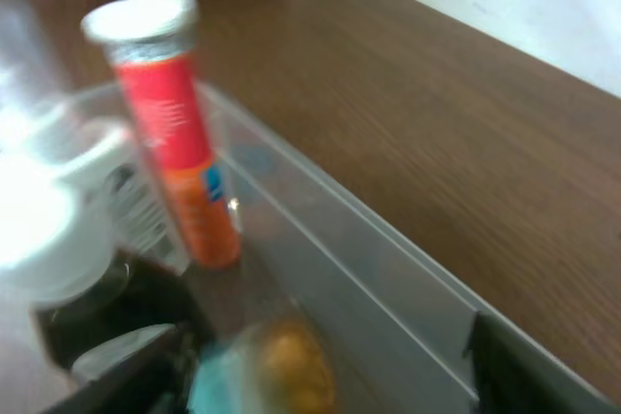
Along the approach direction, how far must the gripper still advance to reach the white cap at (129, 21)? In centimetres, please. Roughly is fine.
8 centimeters
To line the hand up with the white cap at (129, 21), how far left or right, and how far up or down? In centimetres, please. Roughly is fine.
Left by 7 centimeters; up by 8 centimeters
